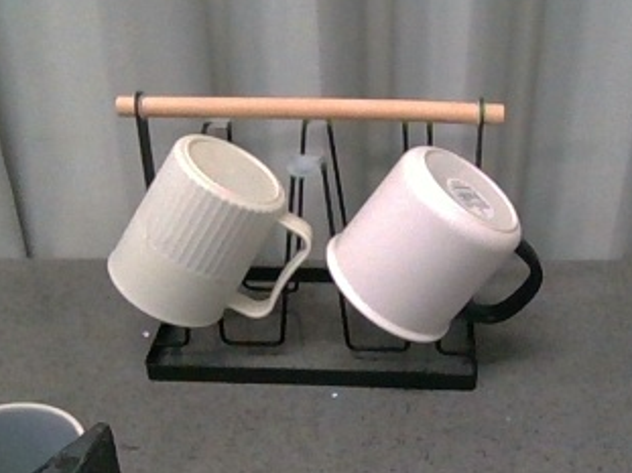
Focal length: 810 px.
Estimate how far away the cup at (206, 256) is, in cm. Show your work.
True size ≈ 11.8 cm
Opposite edges: (166, 322), (264, 163)
Apparent size = √((264 − 166)² + (322 − 163)²) = 187 px
Distance = focal length × true size ÷ apparent size = 810 × 11.8 ÷ 187 = 51.1 cm
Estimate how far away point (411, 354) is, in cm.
57.7
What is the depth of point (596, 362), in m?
0.578
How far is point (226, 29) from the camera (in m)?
0.627
